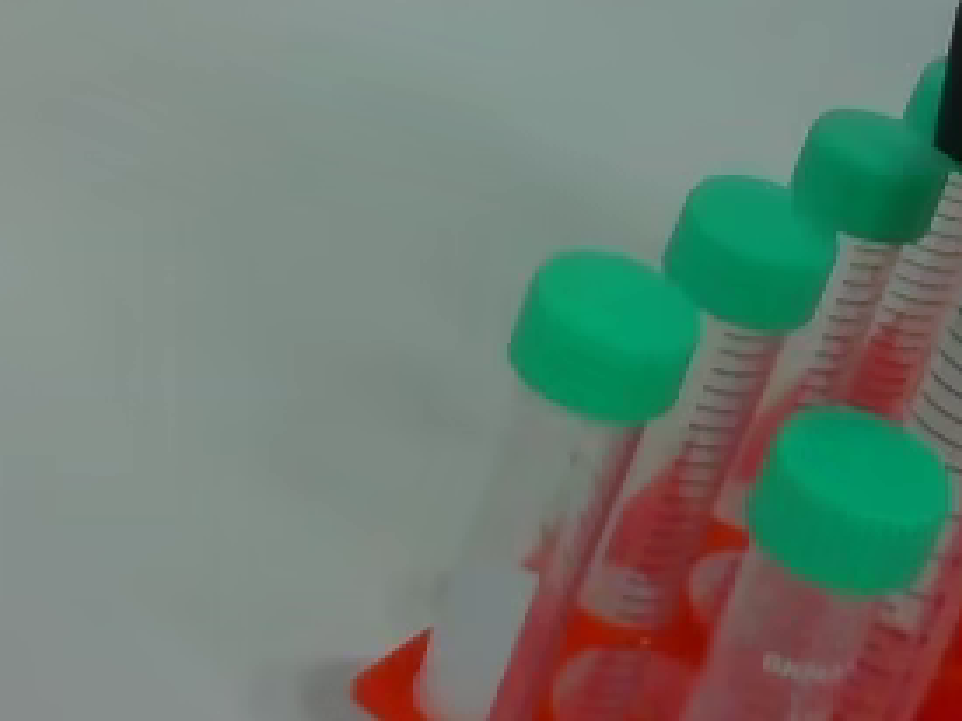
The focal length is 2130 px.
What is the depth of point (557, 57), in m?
0.56
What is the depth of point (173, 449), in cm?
38.0
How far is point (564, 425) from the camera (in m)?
0.24
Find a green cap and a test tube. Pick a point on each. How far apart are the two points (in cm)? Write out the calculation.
Green cap: at (848, 502), depth ≈ 22.0 cm
Test tube: at (606, 330), depth ≈ 23.2 cm
Offset in the image plane ≈ 3.0 cm
Depth offset = 23.2 - 22.0 = 1.2 cm
Straight-line distance = √(offset in the image plane² + depth offset²) = √(3.0² + 1.2²) = 3.2 cm
